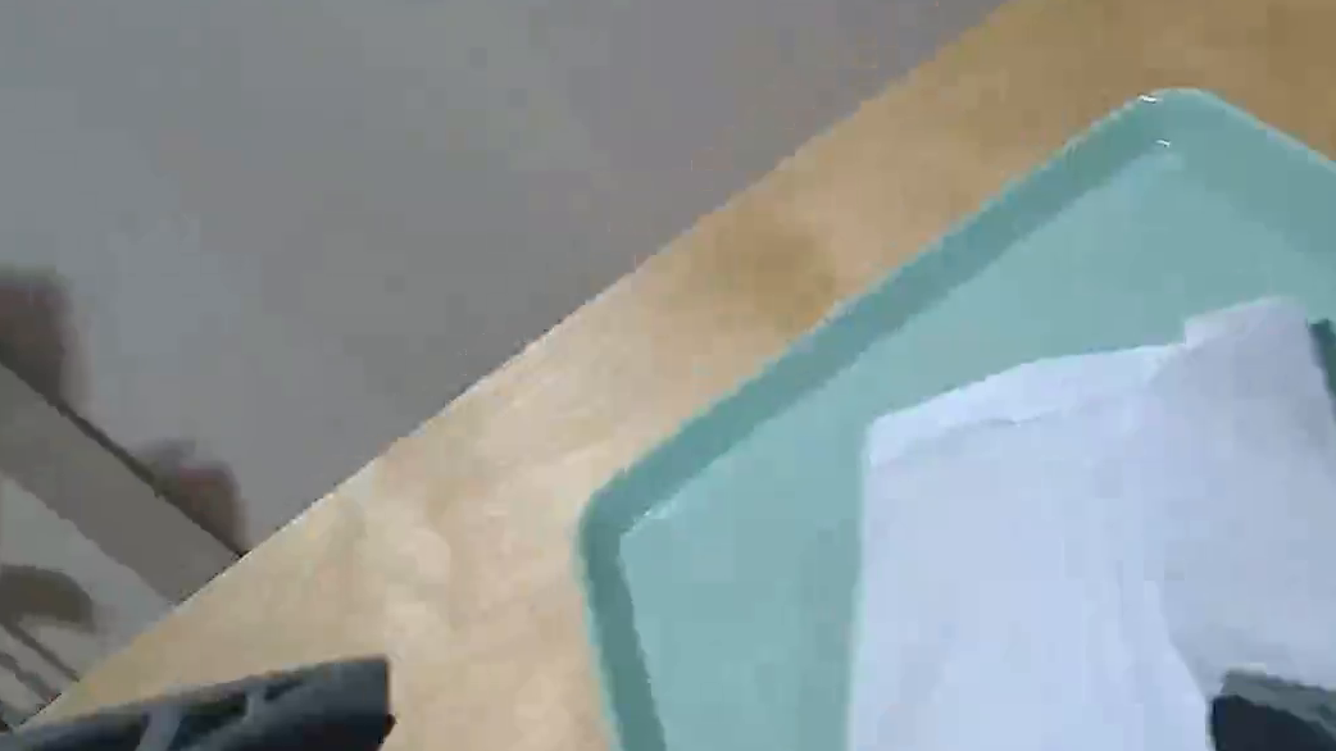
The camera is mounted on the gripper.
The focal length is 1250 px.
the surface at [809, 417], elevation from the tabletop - 0 millimeters
